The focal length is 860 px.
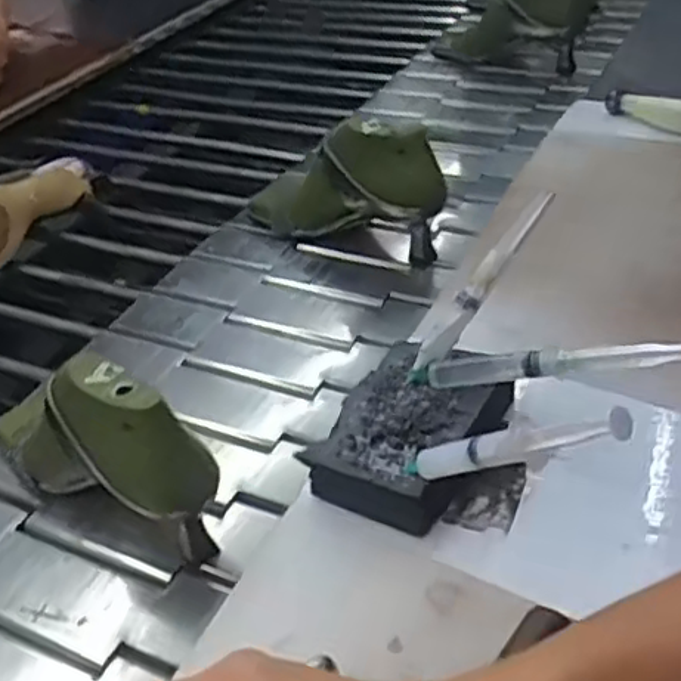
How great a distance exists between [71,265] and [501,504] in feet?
2.043

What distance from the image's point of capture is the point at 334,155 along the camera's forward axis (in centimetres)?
78.4

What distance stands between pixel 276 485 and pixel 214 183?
492mm

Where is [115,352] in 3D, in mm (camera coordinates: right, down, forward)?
(-195, 10, 760)

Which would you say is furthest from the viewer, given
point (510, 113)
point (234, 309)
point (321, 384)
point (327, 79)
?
point (327, 79)

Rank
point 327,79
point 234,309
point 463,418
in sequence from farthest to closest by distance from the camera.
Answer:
1. point 327,79
2. point 234,309
3. point 463,418

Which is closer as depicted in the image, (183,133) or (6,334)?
(6,334)

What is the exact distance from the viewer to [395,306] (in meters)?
0.762

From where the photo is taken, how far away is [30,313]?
820mm

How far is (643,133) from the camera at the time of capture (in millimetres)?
895

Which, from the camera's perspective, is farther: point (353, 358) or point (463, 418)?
point (353, 358)

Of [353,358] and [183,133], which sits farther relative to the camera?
[183,133]

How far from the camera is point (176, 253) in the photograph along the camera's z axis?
91.8cm

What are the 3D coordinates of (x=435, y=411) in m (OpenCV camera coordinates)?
(0.057, 0.043, 0.521)

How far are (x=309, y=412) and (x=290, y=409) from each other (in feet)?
0.059

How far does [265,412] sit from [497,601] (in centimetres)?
28.7

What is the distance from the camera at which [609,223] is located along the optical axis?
0.769 meters

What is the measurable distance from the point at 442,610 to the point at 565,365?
154 millimetres

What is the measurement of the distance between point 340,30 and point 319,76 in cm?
16.8

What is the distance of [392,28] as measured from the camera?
1.404 meters

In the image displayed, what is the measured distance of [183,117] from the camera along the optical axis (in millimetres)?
1203

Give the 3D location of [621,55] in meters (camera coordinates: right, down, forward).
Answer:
(0.375, -0.381, 1.135)

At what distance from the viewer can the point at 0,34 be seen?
1209 mm
